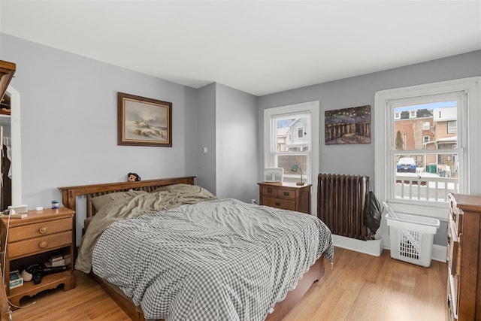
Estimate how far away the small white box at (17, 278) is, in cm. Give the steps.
Edge pixels: (16, 270), (16, 288)
Real size ≈ 15.3 cm
Size in the image = 288 - 270 = 18 px
Focal length ≈ 240 px
Depth = focal length * real size / size in the image = 240 * 15.3 / 18 = 204.0 cm
